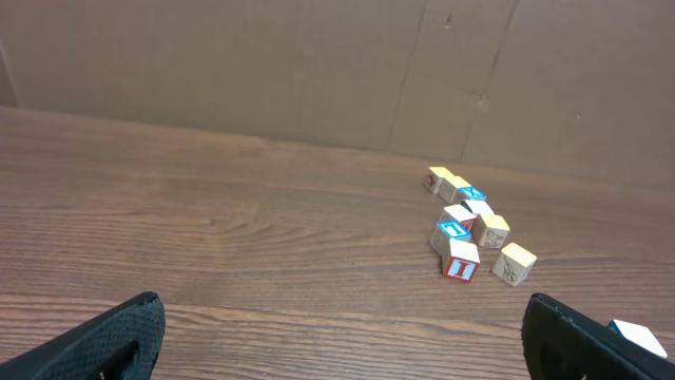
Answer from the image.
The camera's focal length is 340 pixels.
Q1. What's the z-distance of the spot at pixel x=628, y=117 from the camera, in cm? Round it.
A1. Around 63 cm.

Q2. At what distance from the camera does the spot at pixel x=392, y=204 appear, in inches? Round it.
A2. Its depth is about 19 in.

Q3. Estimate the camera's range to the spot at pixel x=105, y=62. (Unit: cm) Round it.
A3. Roughly 54 cm.

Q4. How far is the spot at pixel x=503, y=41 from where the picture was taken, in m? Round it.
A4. Close to 0.55 m.

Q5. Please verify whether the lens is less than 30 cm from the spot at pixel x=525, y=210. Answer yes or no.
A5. No.

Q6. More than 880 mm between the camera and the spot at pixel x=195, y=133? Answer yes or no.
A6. No.

